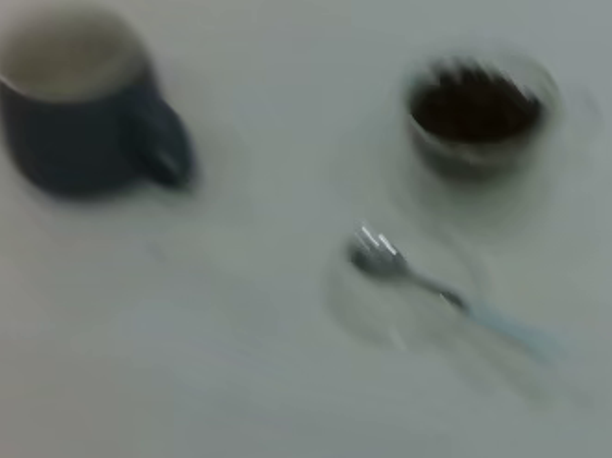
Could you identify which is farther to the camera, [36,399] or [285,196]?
[285,196]

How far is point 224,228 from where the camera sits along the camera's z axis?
631 millimetres

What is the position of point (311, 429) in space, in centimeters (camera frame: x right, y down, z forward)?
(0.2, 9.9, 55.0)

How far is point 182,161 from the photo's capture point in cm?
63.4

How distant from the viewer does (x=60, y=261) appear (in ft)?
2.029

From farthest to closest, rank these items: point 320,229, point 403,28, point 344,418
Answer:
1. point 403,28
2. point 320,229
3. point 344,418

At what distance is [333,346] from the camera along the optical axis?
58.0cm

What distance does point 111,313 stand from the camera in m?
0.597

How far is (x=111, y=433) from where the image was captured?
1.814 feet

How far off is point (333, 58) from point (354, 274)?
168 millimetres

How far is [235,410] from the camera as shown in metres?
0.558

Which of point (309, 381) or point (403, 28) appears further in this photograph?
point (403, 28)

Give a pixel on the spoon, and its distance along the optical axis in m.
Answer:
(429, 287), 0.602 m

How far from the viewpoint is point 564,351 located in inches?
22.59

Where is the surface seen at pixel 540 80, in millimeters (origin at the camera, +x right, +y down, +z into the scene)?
(128, -82, 614)

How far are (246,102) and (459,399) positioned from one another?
0.237 metres

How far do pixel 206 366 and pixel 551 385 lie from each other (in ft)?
0.579

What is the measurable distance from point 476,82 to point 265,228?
0.141 m
